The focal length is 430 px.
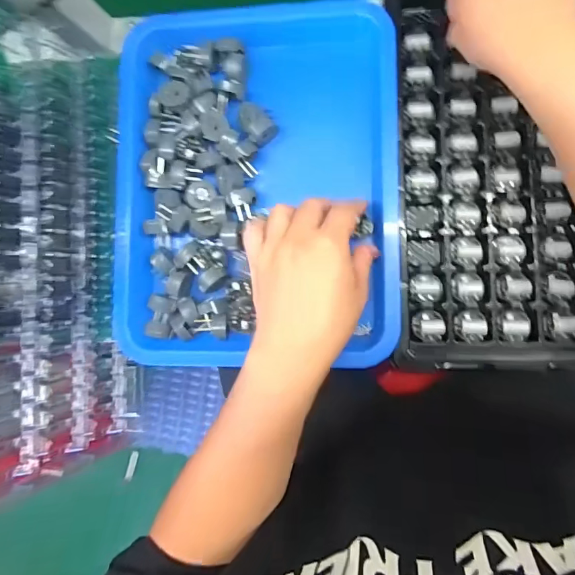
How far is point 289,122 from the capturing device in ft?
1.445

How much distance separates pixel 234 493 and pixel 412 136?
329 mm

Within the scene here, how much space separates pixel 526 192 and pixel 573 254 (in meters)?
0.067

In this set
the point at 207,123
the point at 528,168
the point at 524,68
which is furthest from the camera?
the point at 207,123

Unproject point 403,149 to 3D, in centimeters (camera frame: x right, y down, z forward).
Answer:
(10.4, -12.5, 36.4)

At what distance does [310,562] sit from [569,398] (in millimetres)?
268

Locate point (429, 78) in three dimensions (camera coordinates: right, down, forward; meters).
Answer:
(0.129, -0.191, 0.359)

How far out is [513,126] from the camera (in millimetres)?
344

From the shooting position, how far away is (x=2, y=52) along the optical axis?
0.343 m

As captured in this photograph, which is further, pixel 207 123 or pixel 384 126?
pixel 207 123

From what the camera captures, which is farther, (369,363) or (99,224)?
(99,224)

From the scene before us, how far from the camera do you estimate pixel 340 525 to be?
0.340 metres

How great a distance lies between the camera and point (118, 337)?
0.427 metres

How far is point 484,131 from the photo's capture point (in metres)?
0.348

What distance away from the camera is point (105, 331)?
1.436 ft

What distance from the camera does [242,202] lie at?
1.324 feet

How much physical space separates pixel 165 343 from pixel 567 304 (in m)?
0.361

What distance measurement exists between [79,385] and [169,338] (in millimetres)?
78

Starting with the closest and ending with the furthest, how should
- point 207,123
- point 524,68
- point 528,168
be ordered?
point 524,68 < point 528,168 < point 207,123

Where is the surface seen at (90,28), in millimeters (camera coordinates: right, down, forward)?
(-189, -254, 424)

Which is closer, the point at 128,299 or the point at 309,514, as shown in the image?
the point at 309,514

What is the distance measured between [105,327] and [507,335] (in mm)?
367

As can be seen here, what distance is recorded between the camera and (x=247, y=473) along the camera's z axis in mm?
348
